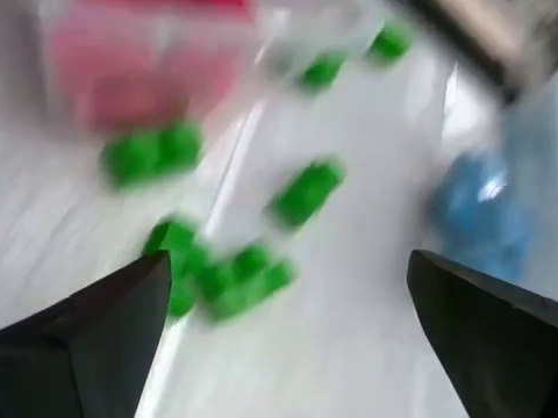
More than 1.5 centimetres wide: is that true of the two-stud green block at x=150, y=155?
(A) No (B) Yes
Answer: B
Please report the distance between the lens and the small green studded plastic brick at x=299, y=201.
(A) 30.4 centimetres (B) 56.8 centimetres (C) 8.7 centimetres (D) 16.2 centimetres
Answer: A
At what distance from the camera does the two-stud green block at x=150, y=155 appear?
(A) 24.6 centimetres (B) 12.3 centimetres
Answer: A
